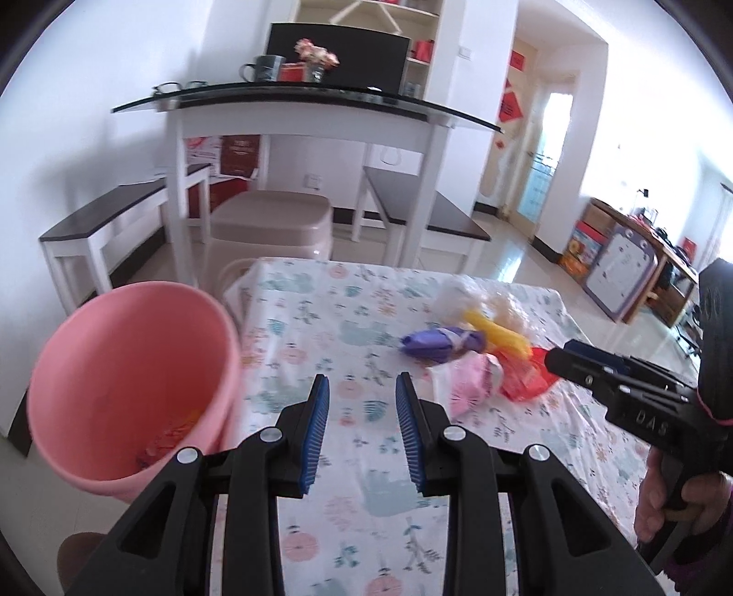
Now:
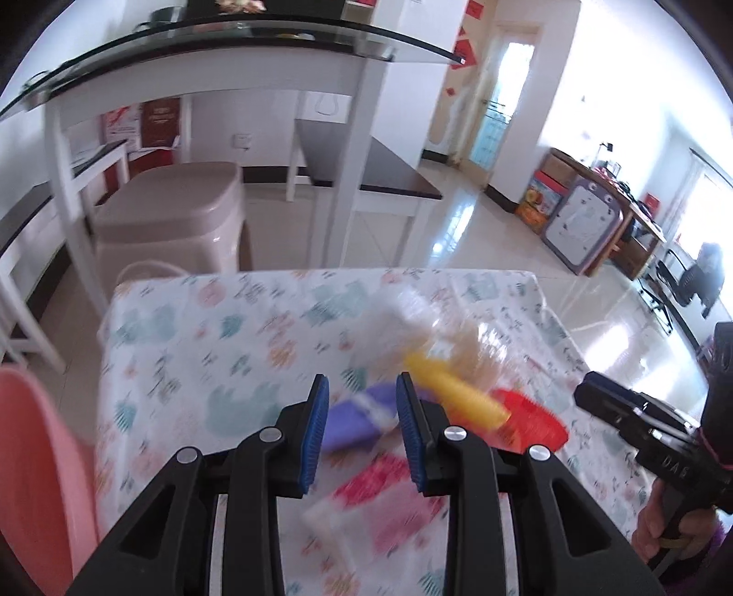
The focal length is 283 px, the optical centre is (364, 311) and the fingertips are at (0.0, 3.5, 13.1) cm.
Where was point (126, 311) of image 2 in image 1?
[272, 272]
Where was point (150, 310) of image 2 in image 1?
[291, 274]
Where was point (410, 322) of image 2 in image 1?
[468, 291]
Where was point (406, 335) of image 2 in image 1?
[465, 300]
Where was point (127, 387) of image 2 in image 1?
[277, 312]
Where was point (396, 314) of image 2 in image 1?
[459, 287]
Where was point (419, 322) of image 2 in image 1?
[474, 293]
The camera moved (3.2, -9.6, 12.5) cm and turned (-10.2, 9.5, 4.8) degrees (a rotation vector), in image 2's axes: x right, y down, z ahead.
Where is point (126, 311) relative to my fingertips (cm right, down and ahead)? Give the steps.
Match in image 1: (272, 272)
Lens distortion: large, but it has little effect on this depth
Corrected for the turn = (272, 272) rotated by (10.2, -9.5, -4.8) degrees = (206, 225)
Parallax in y = 225 − 311 = -86 px
Pixels from centre = 225 − 311 = -86 px
Depth = (focal length × move down − pixels from centre × move ahead) / parallax = (283 × (-9.6) − (-86) × 12.5) / (-86) = (-2716.8 − (-1075)) / (-86) = -1641.8 / (-86) = 19.1 cm
Right of the camera ≈ -21.8 cm
Down from the camera ≈ -0.1 cm
Offset = (right, down, depth) − fingertips = (-21.8, -0.1, 19.1) − (0.0, 3.5, 13.1) = (-21.8, -3.6, 6.0) cm
Between the fingers? no
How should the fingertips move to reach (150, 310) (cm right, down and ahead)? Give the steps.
Match in image 1: (291, 274)
Lens distortion: large, but it has little effect on this depth
Corrected for the turn = (291, 274) rotated by (10.2, -9.5, -4.8) degrees = (229, 226)
Parallax in y = 226 − 310 = -84 px
Pixels from centre = 226 − 311 = -85 px
Depth = (focal length × move down − pixels from centre × move ahead) / parallax = (283 × (-9.6) − (-85) × 12.5) / (-84) = (-2716.8 − (-1062.5)) / (-84) = -1654.3 / (-84) = 19.7 cm
Right of the camera ≈ -18.9 cm
Down from the camera ≈ -0.1 cm
Offset = (right, down, depth) − fingertips = (-18.9, -0.1, 19.7) − (0.0, 3.5, 13.1) = (-18.9, -3.6, 6.6) cm
Between the fingers? no
